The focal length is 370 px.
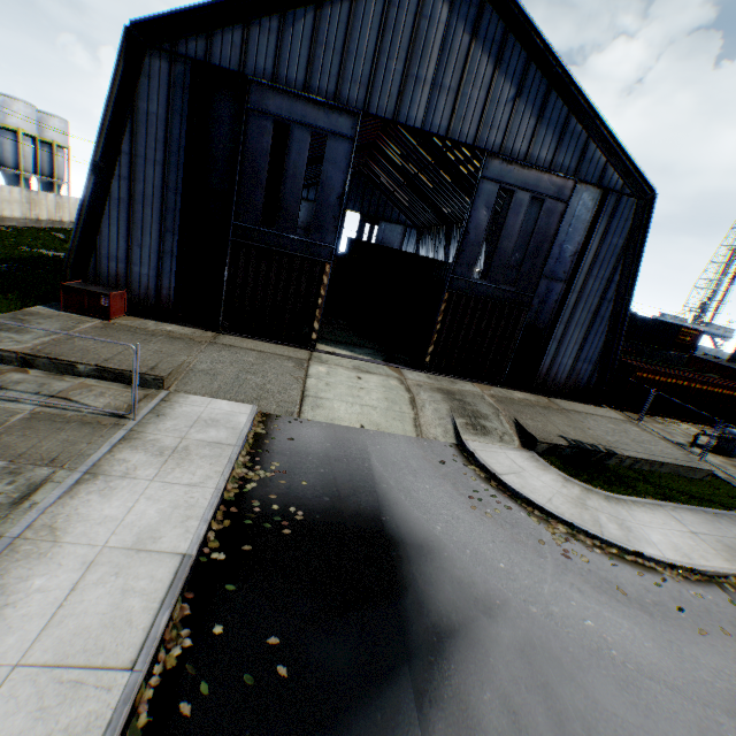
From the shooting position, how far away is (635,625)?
25.2 feet

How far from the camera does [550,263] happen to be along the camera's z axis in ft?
60.1

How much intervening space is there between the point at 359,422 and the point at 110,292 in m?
11.6

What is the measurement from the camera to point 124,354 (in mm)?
12734

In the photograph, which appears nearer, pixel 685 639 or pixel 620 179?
pixel 685 639

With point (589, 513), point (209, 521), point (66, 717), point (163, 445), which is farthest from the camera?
point (589, 513)

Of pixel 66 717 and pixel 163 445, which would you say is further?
pixel 163 445

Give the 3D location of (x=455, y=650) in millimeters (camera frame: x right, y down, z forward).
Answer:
(1502, 4819, 6281)

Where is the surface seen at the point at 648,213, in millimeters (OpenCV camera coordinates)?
(13519, -7467, 17766)

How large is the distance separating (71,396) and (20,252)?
23.8 metres

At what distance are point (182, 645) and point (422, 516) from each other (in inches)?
226

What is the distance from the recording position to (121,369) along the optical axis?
38.3 feet

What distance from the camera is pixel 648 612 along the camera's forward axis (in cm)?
811

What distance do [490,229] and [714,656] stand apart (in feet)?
109

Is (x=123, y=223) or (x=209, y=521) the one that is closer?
(x=209, y=521)

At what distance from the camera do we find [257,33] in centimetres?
1425

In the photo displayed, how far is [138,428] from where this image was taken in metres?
9.77

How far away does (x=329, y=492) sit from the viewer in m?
9.42

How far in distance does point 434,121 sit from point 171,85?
10.7 metres

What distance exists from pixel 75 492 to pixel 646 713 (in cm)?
1092

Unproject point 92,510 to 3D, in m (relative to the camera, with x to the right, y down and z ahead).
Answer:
(-5.24, 2.70, 7.00)

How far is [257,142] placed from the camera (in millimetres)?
15273

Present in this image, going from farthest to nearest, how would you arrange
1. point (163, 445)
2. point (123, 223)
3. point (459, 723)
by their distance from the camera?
point (123, 223) > point (163, 445) > point (459, 723)
